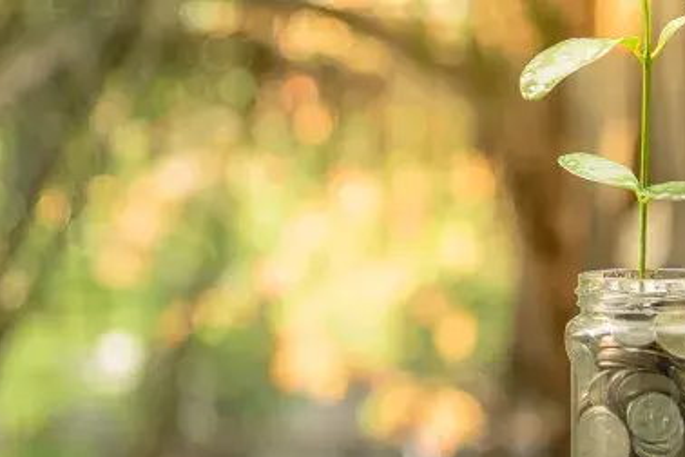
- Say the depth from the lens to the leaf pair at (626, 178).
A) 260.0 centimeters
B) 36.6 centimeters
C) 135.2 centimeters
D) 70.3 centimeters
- D) 70.3 centimeters
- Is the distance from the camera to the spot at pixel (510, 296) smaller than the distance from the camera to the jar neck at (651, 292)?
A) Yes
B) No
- B) No
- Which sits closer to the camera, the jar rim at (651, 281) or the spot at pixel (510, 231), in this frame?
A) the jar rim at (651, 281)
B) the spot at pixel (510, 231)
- A) the jar rim at (651, 281)
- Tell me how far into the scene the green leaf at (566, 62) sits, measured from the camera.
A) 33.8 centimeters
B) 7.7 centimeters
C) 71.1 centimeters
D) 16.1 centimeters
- C) 71.1 centimeters
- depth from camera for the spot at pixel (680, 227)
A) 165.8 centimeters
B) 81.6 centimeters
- B) 81.6 centimeters
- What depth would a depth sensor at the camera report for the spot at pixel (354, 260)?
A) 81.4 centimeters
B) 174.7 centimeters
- A) 81.4 centimeters
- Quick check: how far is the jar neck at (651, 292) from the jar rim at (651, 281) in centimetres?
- 0.5 centimeters.
